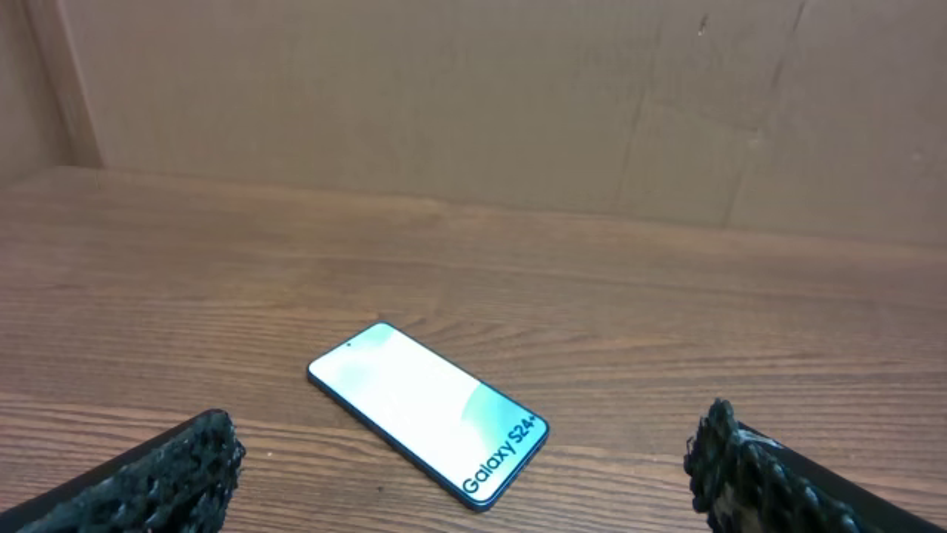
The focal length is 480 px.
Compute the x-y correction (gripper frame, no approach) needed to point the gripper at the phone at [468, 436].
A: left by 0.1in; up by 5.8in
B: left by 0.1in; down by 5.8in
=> B: left by 0.1in; down by 5.8in
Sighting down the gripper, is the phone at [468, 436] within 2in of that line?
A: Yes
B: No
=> B: No
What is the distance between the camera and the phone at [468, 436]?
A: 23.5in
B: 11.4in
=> B: 11.4in
